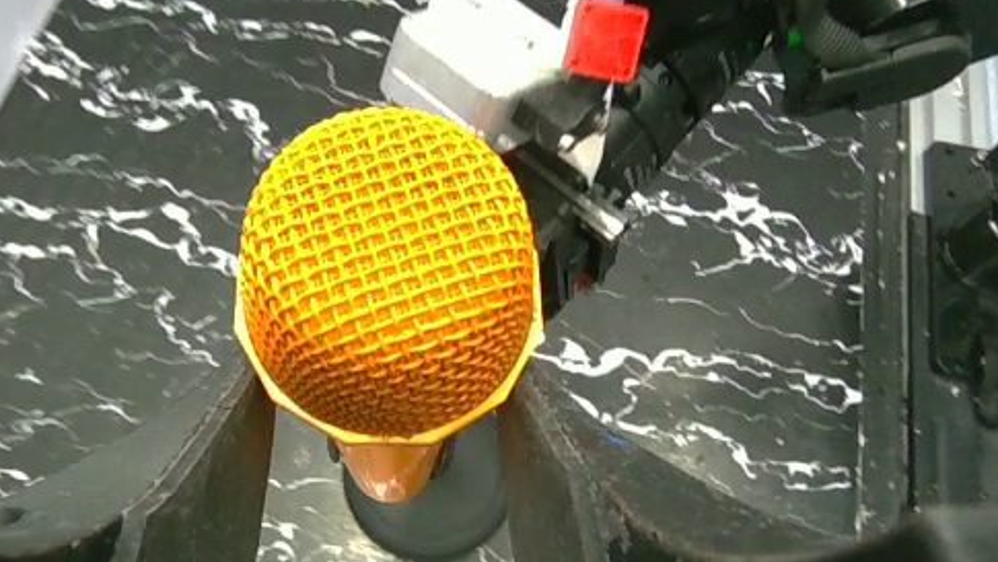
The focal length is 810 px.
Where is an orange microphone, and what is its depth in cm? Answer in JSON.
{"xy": [389, 295], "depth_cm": 10.9}
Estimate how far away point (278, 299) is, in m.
0.11
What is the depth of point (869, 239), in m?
0.61
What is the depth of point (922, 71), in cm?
28.3
